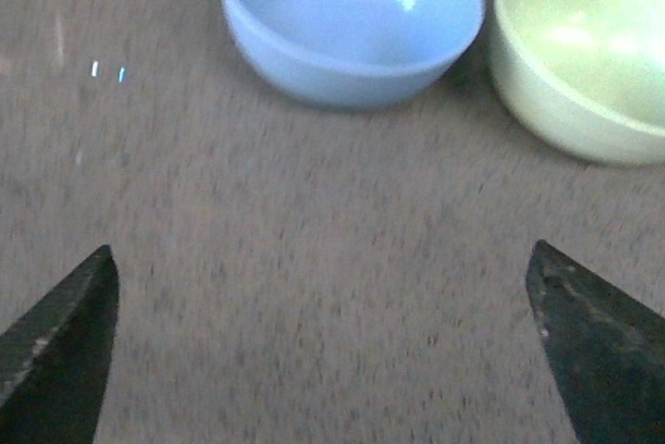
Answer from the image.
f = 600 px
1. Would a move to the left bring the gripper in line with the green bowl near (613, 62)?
No
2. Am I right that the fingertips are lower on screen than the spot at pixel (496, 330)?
No.
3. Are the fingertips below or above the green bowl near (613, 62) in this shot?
Below.
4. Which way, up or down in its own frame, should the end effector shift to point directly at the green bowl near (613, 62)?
Down.
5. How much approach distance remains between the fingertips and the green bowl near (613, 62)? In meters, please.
0.261 meters forward.
